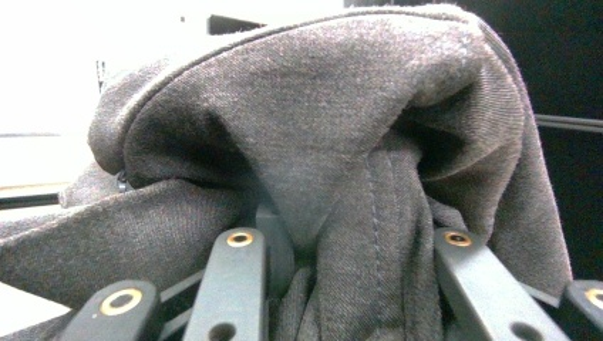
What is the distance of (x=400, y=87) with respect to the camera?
6.6cm

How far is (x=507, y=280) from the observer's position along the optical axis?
6.2 centimetres

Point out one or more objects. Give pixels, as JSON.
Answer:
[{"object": "garment", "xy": [320, 121]}]

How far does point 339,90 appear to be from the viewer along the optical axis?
71 millimetres
